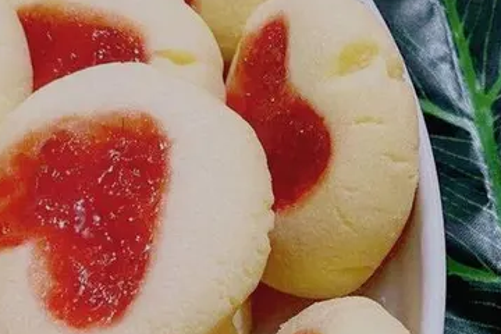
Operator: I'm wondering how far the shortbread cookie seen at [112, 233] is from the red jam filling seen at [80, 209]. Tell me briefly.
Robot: Straight line: 0.6 cm.
